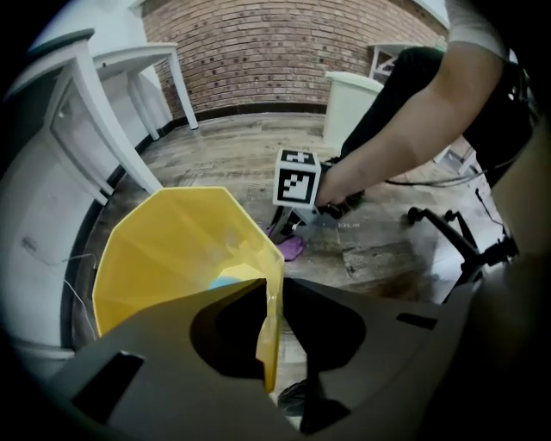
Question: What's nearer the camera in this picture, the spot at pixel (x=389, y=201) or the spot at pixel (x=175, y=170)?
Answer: The spot at pixel (x=389, y=201).

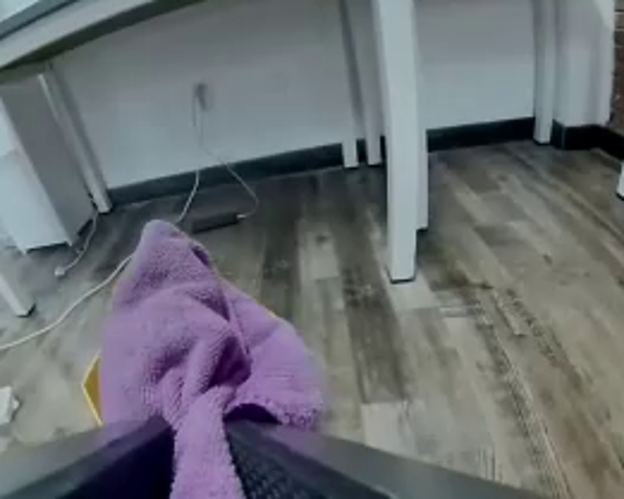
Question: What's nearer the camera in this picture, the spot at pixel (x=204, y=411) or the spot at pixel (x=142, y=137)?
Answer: The spot at pixel (x=204, y=411).

